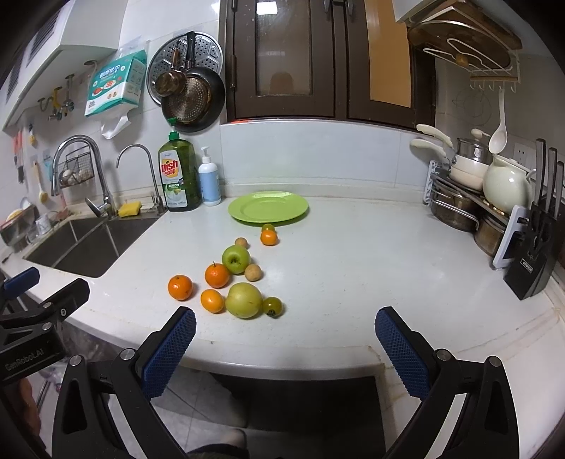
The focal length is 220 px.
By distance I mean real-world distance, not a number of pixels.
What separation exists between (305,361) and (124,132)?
937mm

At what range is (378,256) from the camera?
41.7 cm

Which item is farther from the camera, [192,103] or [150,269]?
[192,103]

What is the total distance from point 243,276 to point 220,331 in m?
0.116

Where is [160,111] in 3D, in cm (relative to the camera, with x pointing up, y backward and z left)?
(45.6, -56.3, 43.5)

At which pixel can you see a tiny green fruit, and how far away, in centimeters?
(267,228), 47.8 centimeters

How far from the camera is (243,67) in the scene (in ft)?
1.801

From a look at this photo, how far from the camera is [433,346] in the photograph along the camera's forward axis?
0.739 feet

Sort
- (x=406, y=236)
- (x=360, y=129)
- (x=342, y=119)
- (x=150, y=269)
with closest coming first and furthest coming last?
(x=150, y=269), (x=406, y=236), (x=360, y=129), (x=342, y=119)

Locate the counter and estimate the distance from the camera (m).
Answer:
(353, 282), 0.353 m

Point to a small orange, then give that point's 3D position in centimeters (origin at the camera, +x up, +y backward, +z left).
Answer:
(213, 301), at (-8.3, -28.8, 10.2)

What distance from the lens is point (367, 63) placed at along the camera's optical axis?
511 millimetres

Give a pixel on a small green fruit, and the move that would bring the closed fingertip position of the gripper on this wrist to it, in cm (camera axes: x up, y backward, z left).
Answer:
(273, 305), offset (-4.9, -15.7, 1.7)

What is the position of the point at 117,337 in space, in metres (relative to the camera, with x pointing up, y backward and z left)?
(-0.148, -0.240, 0.262)

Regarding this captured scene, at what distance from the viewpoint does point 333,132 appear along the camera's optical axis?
60.5cm

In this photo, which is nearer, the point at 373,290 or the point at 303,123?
the point at 373,290

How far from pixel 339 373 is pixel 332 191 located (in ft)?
1.899

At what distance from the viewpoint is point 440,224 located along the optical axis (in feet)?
1.792

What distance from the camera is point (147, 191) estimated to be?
0.722 meters

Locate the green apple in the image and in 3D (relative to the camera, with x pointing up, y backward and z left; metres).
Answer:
[236, 258], at (-0.027, -0.358, 0.082)

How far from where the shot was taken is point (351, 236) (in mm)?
484

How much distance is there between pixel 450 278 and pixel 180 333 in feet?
1.515
